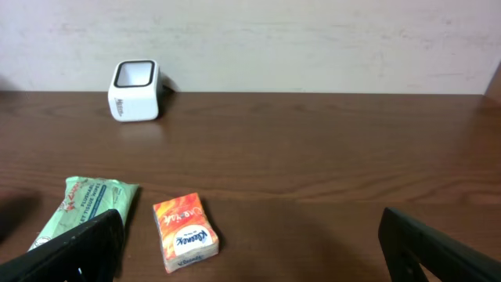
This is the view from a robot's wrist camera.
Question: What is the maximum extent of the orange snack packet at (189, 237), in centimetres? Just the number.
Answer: 6.9

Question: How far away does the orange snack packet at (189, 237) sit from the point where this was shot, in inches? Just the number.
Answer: 9.5

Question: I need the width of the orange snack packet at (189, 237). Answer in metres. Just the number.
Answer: 0.049

